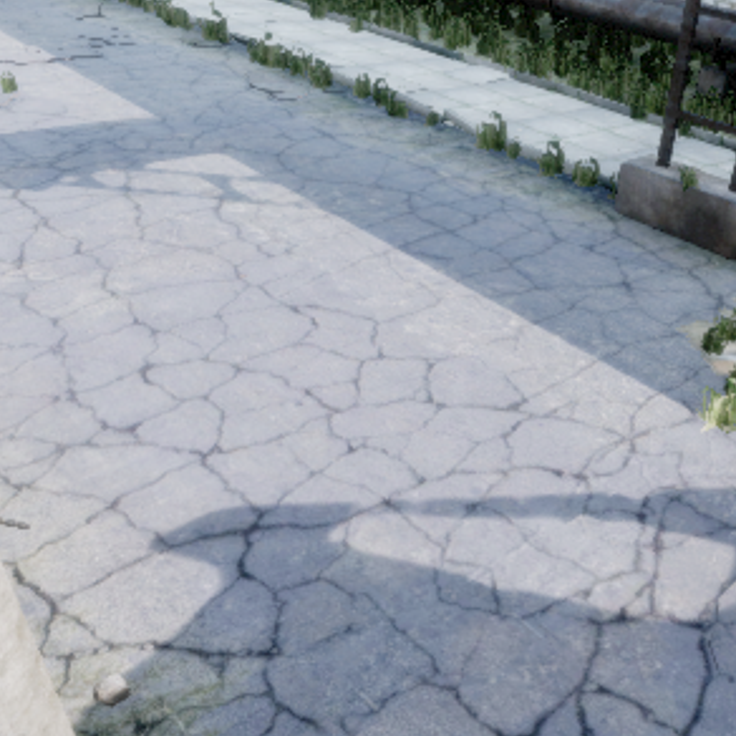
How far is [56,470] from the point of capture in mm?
5564

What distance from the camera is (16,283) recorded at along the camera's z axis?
26.0ft

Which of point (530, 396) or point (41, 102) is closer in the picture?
point (530, 396)

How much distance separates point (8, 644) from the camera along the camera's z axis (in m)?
2.93

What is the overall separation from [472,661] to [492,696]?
0.80ft

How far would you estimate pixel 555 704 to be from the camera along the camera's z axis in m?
3.74

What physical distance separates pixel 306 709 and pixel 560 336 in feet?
13.9

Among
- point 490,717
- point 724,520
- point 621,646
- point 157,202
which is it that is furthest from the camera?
point 157,202

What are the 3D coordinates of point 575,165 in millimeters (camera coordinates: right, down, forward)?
(2706, -2525, 10379)

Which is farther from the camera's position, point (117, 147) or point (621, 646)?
point (117, 147)

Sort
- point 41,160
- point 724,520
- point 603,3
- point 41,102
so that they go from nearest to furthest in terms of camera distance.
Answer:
point 724,520 → point 41,160 → point 41,102 → point 603,3

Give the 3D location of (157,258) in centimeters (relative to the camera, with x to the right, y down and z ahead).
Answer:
(-190, -96, 841)

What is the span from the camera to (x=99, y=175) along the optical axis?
1041cm

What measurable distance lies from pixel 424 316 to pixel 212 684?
162 inches

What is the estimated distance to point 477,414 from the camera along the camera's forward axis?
5.98m

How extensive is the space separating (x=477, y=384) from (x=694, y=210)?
13.2ft

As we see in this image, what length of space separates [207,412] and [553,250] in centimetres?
430

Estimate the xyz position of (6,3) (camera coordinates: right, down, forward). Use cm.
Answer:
(-698, -712, 1922)

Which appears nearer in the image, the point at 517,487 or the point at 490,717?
the point at 490,717

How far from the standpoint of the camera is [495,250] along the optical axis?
28.3ft

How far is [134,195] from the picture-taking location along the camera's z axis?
9.86m

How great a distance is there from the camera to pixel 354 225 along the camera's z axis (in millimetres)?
9172

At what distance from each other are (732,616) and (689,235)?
5725mm
